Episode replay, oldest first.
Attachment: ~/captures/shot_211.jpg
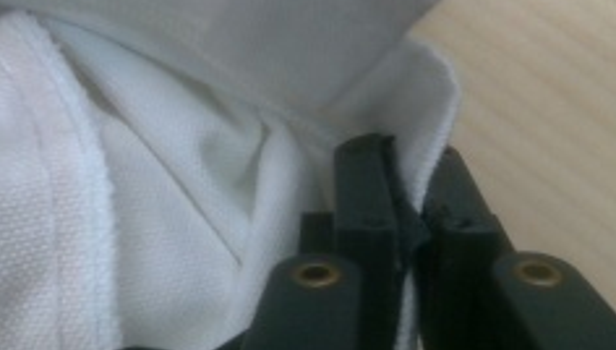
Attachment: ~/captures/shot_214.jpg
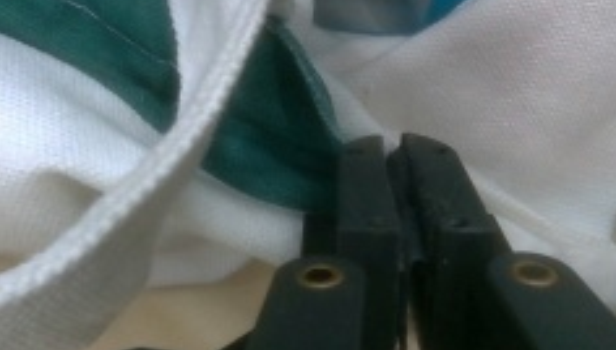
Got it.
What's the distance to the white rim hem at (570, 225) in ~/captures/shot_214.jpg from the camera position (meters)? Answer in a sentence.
That's 0.136 m.
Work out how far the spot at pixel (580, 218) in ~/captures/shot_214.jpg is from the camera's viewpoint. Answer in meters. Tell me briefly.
Maybe 0.136 m.
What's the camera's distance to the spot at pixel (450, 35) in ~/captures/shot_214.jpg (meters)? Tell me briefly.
Somewhere near 0.119 m.
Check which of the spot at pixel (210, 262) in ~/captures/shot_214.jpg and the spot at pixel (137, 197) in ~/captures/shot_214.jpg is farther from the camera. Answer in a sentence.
The spot at pixel (210, 262) in ~/captures/shot_214.jpg is deeper.
